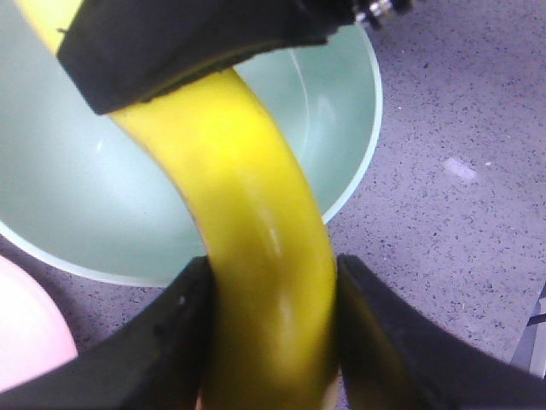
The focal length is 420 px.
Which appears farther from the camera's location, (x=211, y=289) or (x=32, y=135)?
(x=32, y=135)

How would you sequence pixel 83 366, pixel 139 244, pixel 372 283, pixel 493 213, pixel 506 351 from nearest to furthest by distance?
pixel 83 366, pixel 372 283, pixel 139 244, pixel 506 351, pixel 493 213

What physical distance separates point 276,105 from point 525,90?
20.9cm

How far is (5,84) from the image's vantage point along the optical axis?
21.1 cm

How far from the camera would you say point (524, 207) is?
296 mm

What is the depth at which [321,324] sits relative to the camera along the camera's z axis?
10.2 centimetres

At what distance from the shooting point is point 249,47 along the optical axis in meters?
0.079

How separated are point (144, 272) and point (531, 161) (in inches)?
11.30

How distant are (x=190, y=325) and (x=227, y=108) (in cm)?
5.0

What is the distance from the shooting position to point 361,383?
0.304 feet

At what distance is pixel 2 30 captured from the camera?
0.207 m

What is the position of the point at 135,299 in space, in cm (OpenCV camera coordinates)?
(-8.0, 6.4, 24.4)

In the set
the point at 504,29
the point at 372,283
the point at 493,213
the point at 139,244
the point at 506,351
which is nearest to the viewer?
the point at 372,283

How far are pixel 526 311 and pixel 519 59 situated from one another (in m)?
0.207

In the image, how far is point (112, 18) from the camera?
8.5cm

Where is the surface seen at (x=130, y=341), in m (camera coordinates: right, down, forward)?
(-0.026, 0.027, 0.076)

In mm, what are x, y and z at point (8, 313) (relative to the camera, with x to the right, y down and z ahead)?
(-140, 66, 224)

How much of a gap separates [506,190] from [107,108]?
0.287m

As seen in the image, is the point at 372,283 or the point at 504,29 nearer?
the point at 372,283

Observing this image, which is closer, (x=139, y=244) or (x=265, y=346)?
(x=265, y=346)

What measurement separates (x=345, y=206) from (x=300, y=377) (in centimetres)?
19.1

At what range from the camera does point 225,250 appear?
102mm

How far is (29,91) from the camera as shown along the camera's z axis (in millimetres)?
226
